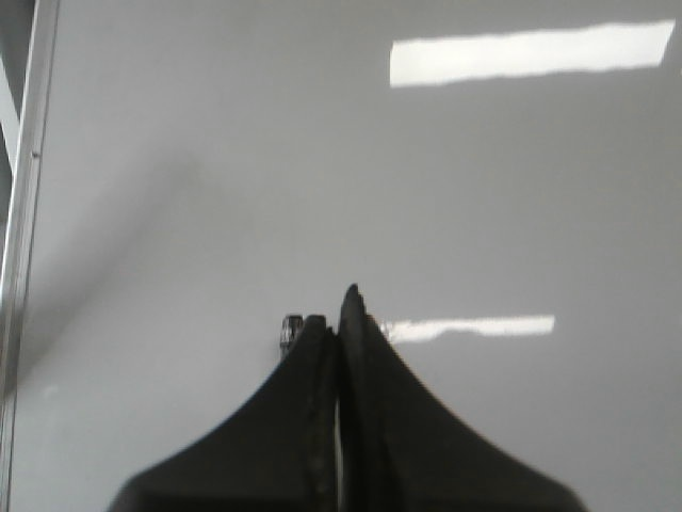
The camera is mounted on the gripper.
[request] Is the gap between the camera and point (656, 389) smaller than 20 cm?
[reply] Nope
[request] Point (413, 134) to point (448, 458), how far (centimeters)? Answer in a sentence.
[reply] A string stretched from point (413, 134) to point (448, 458) would measure 41.2 cm.
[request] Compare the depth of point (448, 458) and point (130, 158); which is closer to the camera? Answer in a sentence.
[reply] Of point (448, 458) and point (130, 158), the one in front from the camera's view is point (448, 458).
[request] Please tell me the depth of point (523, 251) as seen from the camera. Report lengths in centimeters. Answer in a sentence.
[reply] The scene depth at point (523, 251) is 43.0 cm.
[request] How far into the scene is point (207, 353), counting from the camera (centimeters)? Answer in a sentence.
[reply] The distance from the camera to point (207, 353) is 41.1 cm.
